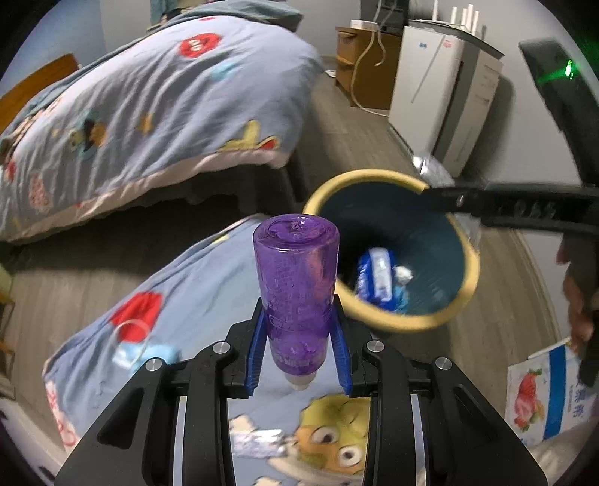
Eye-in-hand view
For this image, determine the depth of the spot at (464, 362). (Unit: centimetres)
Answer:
Approx. 40.3 centimetres.
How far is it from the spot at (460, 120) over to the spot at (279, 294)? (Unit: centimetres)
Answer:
Approx. 86.9 centimetres.
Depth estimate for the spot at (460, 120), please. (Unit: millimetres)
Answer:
Approx. 566 millimetres.
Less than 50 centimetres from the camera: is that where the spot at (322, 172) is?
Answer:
No.
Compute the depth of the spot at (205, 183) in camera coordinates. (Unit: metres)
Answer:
Approx. 0.439 metres.
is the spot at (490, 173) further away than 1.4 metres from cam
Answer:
No.
